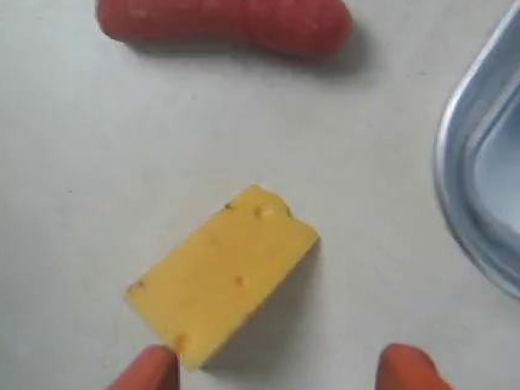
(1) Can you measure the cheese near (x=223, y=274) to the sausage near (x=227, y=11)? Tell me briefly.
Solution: Just about 0.091 m.
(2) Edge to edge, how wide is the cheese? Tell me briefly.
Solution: Maybe 0.035 m.
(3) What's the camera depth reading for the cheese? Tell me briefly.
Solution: Maybe 0.205 m.
